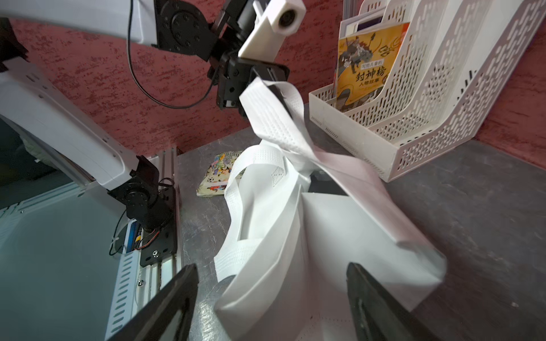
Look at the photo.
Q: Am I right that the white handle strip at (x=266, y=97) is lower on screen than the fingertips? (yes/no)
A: No
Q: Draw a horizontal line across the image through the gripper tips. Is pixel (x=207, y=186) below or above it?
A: Above
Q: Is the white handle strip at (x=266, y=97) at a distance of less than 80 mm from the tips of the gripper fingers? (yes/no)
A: No
